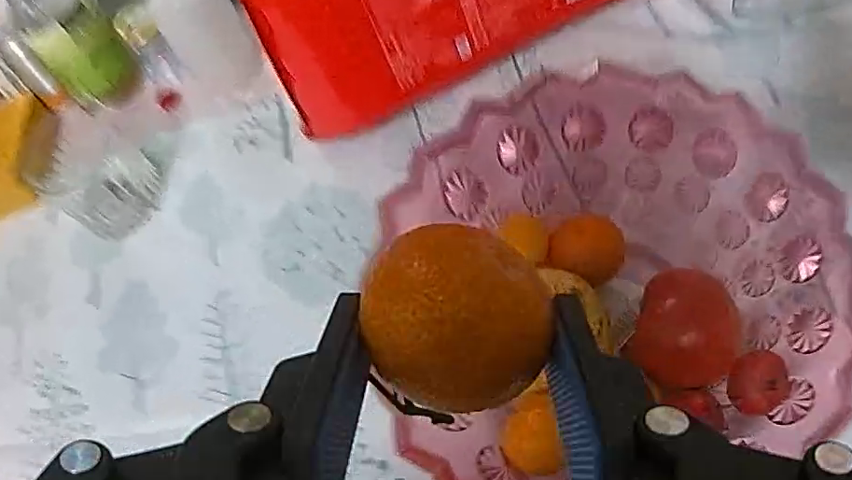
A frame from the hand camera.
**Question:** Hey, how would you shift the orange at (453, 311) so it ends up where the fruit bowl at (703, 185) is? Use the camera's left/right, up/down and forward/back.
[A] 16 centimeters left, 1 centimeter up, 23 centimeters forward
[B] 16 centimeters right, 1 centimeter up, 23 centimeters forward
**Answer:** B

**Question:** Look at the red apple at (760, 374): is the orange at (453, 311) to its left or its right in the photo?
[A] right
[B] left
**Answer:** B

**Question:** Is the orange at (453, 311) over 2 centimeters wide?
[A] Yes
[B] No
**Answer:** A

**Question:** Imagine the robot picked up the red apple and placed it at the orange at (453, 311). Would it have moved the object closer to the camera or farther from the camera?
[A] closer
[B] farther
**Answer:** A

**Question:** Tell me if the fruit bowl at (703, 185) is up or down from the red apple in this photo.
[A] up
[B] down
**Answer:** A

